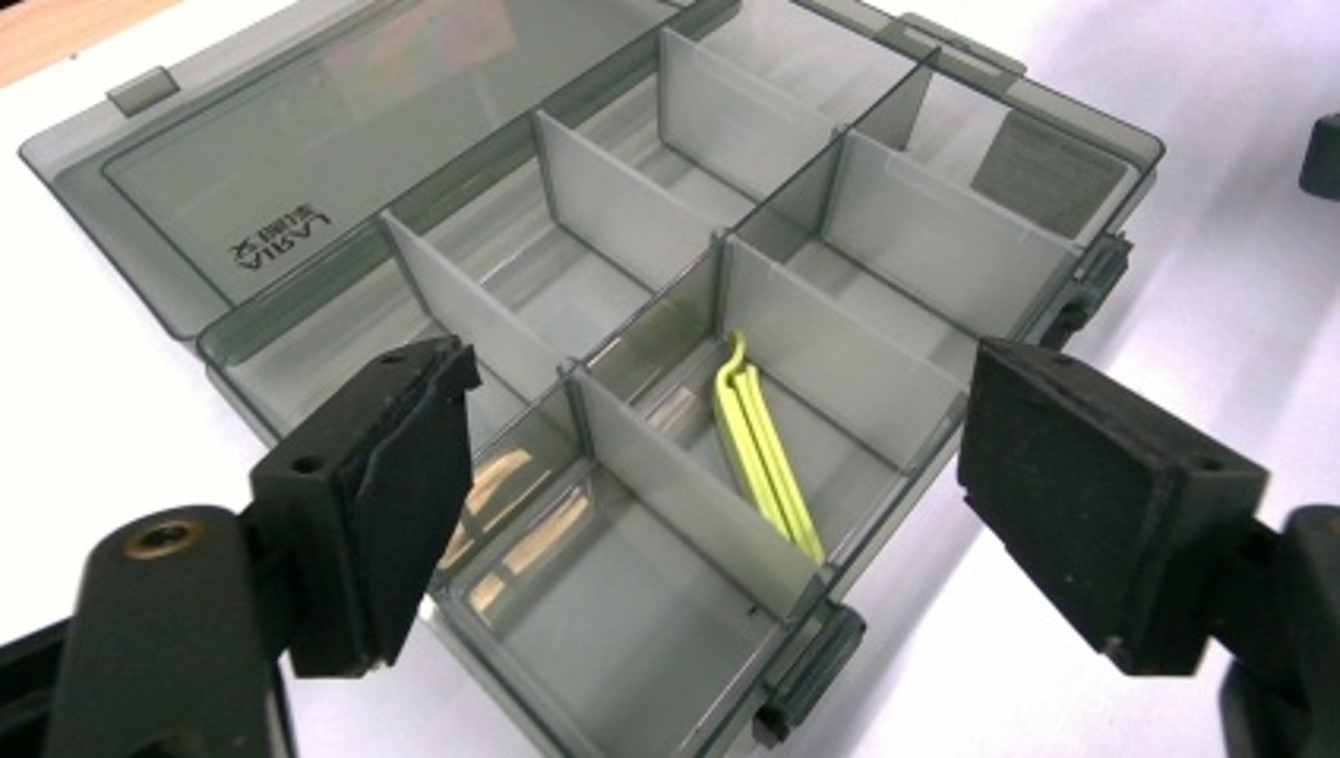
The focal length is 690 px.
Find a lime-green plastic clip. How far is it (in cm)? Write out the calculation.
Position in the image: (750, 440)
Edge pixels: (731, 464), (781, 445)
Size in the image = sqrt((781 - 731)^2 + (464 - 445)^2) = 53 px
Physical size: about 1.3 cm
Depth = focal length * physical size / size in the image = 690 * 1.3 / 53 = 16.9 cm
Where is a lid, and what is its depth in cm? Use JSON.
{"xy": [235, 159], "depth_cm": 22.7}
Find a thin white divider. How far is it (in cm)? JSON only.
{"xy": [737, 124], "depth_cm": 20.0}
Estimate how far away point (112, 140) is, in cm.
23.3
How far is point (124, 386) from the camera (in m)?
0.184
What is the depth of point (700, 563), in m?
0.158
